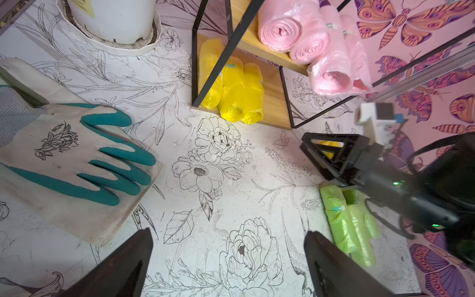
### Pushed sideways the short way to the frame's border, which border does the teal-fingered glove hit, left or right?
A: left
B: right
A

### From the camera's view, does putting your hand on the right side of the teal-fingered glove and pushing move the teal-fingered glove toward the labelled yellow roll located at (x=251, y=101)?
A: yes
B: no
B

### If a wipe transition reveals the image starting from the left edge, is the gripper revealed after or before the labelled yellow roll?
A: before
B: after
A

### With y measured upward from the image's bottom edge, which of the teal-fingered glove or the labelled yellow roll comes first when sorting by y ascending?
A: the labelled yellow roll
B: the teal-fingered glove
B

